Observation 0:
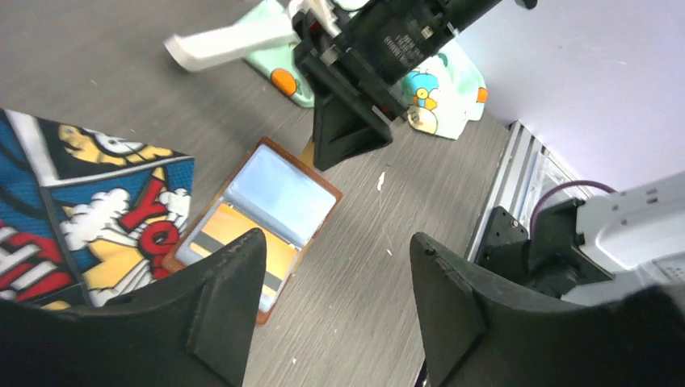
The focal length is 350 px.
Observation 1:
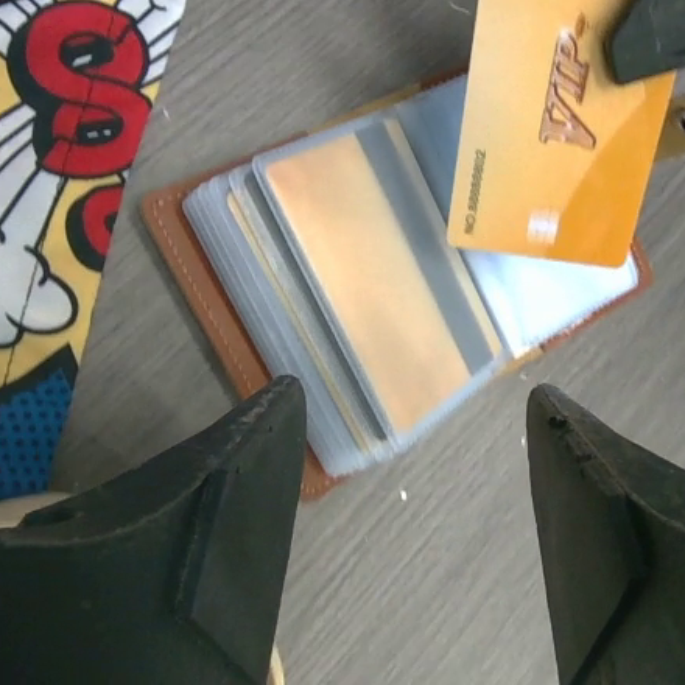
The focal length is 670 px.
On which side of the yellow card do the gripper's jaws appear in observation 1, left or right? Left.
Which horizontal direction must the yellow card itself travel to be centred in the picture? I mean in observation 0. Right.
